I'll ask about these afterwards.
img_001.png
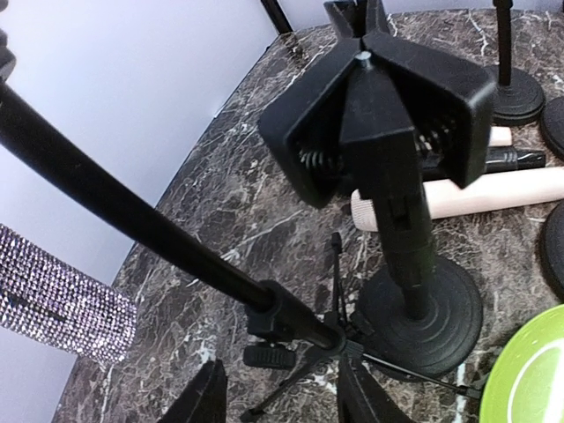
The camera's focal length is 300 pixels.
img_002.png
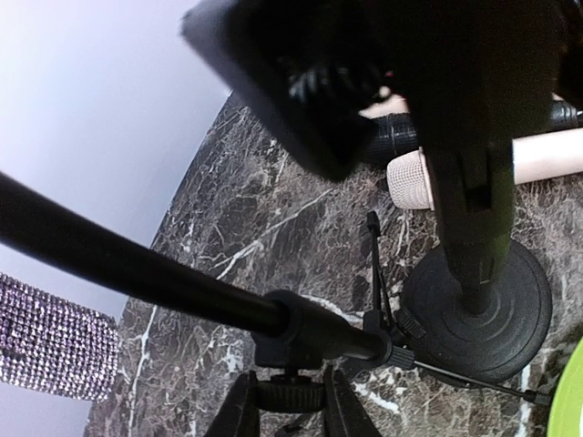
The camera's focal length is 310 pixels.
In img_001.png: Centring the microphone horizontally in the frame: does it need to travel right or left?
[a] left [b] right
b

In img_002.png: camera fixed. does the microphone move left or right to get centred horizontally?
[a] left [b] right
b

